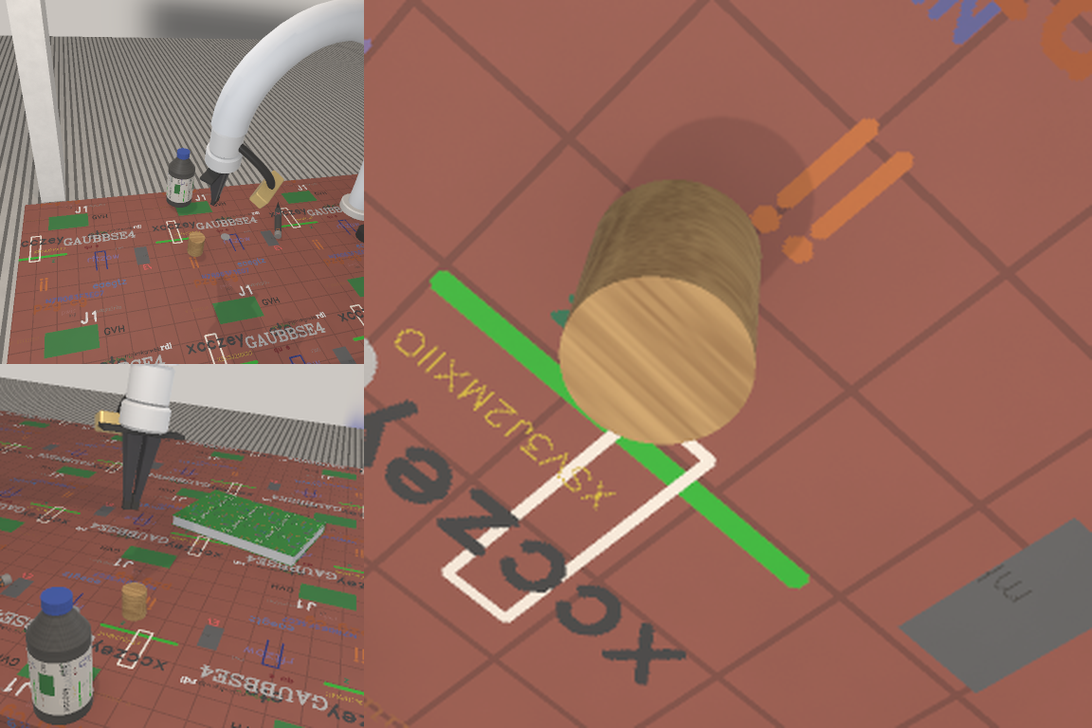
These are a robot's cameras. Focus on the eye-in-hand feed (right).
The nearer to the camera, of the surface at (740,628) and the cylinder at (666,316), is the cylinder at (666,316).
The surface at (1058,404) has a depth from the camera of 26.2 centimetres.
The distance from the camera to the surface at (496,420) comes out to 27.1 centimetres.
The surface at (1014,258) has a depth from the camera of 24.5 centimetres.
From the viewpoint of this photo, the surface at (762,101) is 23.0 centimetres away.
